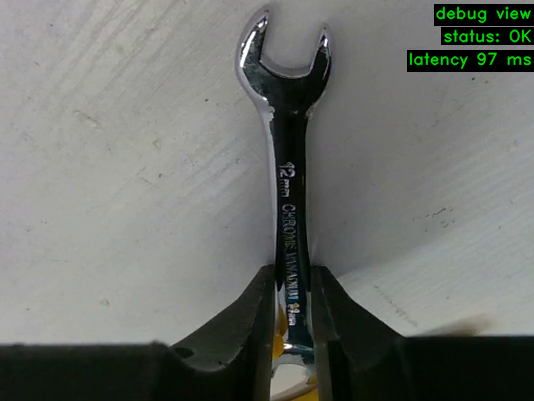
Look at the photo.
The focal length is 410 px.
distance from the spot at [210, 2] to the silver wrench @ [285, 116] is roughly 0.033 metres
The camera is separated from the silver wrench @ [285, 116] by 0.110 metres.
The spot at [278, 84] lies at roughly 0.107 metres from the camera.
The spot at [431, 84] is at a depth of 0.106 metres.
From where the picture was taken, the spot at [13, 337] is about 0.180 metres away.
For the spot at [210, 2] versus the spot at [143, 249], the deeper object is the spot at [143, 249].
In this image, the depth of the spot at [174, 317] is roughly 0.164 metres.
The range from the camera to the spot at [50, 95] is 0.119 metres.
